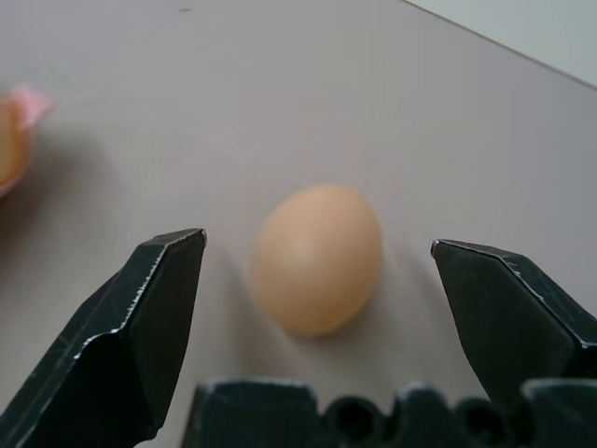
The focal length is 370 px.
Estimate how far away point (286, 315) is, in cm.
10.7
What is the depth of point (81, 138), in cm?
14.0
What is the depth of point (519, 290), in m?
0.066
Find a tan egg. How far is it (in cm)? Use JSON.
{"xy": [315, 268], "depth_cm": 10.2}
